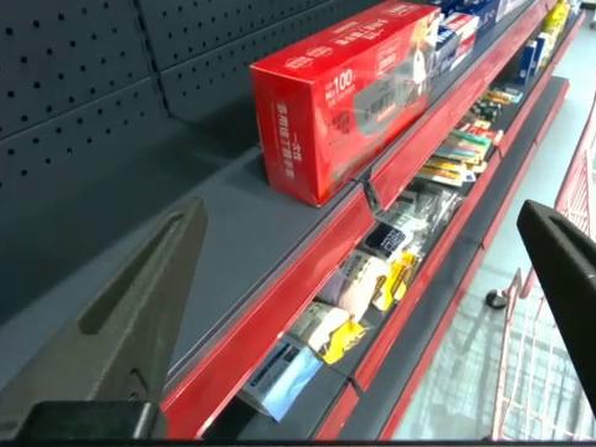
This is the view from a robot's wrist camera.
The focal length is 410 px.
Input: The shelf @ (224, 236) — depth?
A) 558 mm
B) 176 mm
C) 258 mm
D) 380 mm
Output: D
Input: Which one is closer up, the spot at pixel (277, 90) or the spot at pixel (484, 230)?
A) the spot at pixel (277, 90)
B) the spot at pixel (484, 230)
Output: A
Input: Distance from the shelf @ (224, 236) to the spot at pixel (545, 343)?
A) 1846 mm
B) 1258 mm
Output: B
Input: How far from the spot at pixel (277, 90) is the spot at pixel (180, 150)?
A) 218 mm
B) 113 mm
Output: A
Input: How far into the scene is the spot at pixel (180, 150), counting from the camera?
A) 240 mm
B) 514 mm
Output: B
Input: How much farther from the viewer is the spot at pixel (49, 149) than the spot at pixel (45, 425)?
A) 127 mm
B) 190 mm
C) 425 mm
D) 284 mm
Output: C
